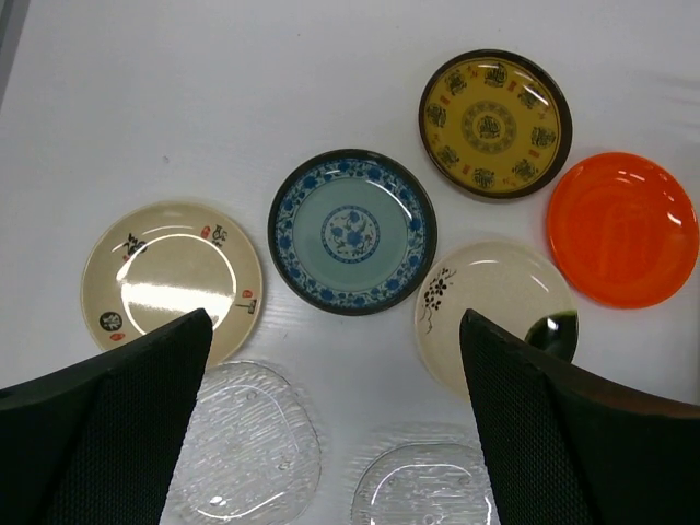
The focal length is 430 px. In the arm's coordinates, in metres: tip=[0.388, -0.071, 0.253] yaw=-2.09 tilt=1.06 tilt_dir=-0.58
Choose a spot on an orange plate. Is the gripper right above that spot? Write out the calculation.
Orange plate: pixel (620, 216)
Spot straight below the gripper: (315, 330)
Error right in the picture ~ 0.295 m
Error up in the picture ~ 0.112 m
Picture right, in the arm's axes = (cos(yaw), sin(yaw)) = (cos(-2.09), sin(-2.09)) = (-0.496, -0.868)
Picture up, in the arm's axes = (-sin(yaw), cos(yaw)) = (0.868, -0.496)
Move = error right * picture right + error up * picture up = 0.295 * (-0.496, -0.868) + 0.112 * (0.868, -0.496) = (-0.049, -0.312) m
Goal = tip + move = (0.388, -0.071) + (-0.049, -0.312) = (0.339, -0.383) m
Length of the move = sqrt((-0.049)**2 + (-0.312)**2) = 0.316 m
Lined up (within 0.02 m)? 0.316 >= 0.02, so no
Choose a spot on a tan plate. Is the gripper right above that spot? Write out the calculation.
Tan plate: pixel (173, 259)
Spot straight below the gripper: (315, 330)
Error right in the picture ~ -0.127 m
Error up in the picture ~ 0.060 m
Picture right, in the arm's axes = (cos(yaw), sin(yaw)) = (cos(-2.09), sin(-2.09)) = (-0.496, -0.868)
Picture up, in the arm's axes = (-sin(yaw), cos(yaw)) = (0.868, -0.496)
Move = error right * picture right + error up * picture up = -0.127 * (-0.496, -0.868) + 0.060 * (0.868, -0.496) = (0.115, 0.080) m
Goal = tip + move = (0.388, -0.071) + (0.115, 0.080) = (0.503, 0.009) m
Length of the move = sqrt(0.115**2 + 0.080**2) = 0.140 m
Lined up (within 0.02 m)? 0.140 >= 0.02, so no
